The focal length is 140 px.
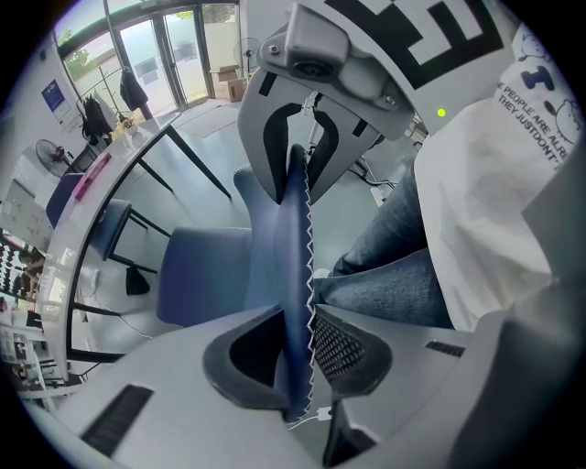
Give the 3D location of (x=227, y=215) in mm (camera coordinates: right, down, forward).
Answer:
(-517, -171, 1043)

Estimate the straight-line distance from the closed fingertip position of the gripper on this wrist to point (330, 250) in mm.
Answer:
929

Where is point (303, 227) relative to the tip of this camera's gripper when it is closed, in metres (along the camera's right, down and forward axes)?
(0.002, -0.061, 0.006)

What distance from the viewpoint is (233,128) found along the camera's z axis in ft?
5.030

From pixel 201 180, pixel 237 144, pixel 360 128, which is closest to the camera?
pixel 360 128

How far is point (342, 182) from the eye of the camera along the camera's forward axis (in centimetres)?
124.2

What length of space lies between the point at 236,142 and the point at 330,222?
1444 mm

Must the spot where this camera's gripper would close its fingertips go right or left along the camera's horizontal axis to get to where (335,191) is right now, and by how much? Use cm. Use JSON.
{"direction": "right", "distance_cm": 38.7}

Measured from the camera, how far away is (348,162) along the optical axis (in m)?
0.098

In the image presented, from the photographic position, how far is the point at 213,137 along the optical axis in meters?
1.443

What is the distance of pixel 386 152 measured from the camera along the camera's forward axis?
1570 millimetres

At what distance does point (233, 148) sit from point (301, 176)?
169.6 centimetres

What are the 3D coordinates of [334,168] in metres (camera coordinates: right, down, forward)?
(0.035, -0.056, 0.103)

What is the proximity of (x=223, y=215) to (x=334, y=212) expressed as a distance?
0.907m

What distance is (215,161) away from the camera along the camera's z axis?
1270mm

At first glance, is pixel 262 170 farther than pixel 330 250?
No

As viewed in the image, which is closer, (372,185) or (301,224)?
(301,224)

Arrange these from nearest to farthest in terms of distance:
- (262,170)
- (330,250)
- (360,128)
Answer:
1. (360,128)
2. (262,170)
3. (330,250)

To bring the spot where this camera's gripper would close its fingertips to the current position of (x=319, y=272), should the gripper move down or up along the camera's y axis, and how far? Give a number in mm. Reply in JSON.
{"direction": "down", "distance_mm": 178}

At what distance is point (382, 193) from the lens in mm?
1204

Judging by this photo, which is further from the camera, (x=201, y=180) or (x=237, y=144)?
(x=237, y=144)

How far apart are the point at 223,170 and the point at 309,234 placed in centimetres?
146.5

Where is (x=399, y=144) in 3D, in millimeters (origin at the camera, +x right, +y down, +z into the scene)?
(1840, -1591, 1748)

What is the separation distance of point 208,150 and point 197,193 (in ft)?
2.212

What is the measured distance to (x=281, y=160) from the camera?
0.382 feet

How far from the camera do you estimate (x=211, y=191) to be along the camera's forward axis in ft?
3.685
